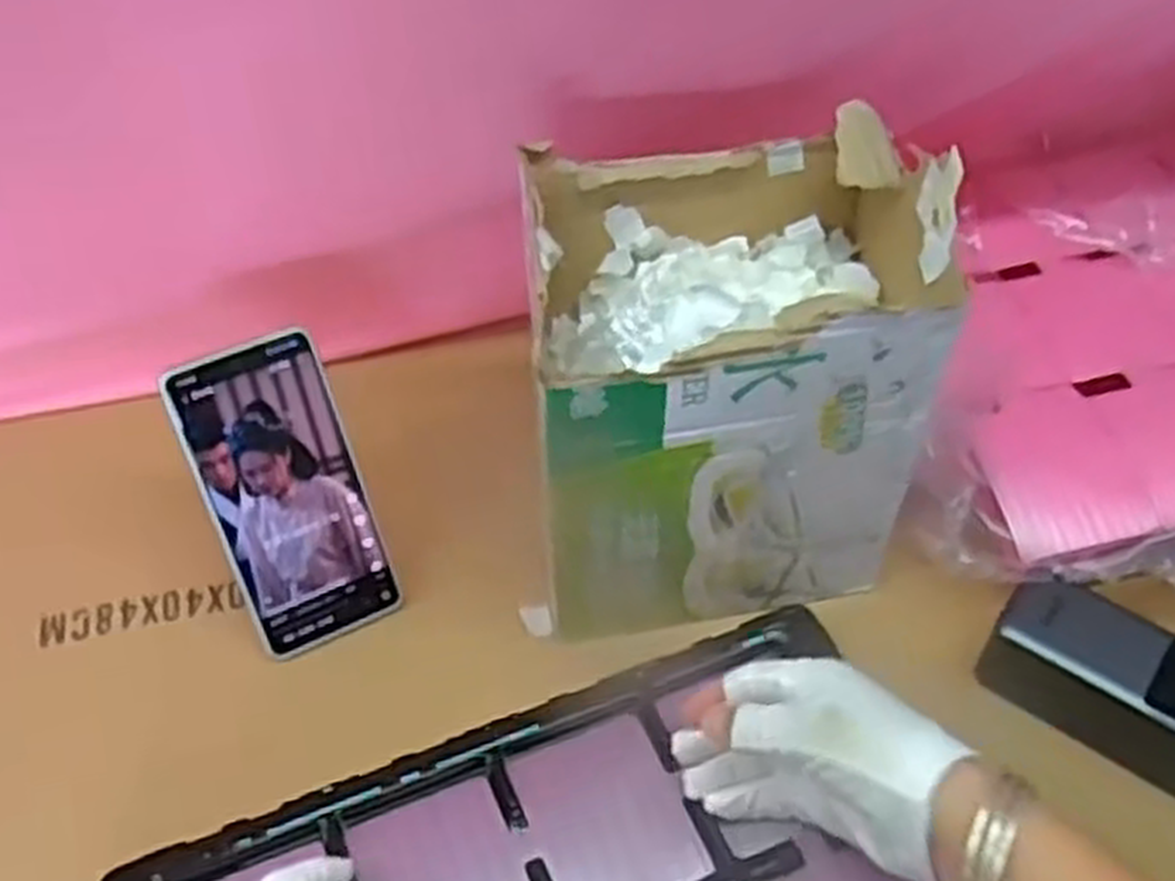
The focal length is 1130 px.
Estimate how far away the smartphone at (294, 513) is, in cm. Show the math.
Opposite edges: (229, 350), (340, 635)
Physical span parallel to the image plane ~ 16.1 cm
Apparent span = sqrt((340 - 229)**2 + (635 - 350)**2) = 306 px
Distance = focal length * physical span / apparent span = 1130 * 16.1 / 306 = 59.5 cm
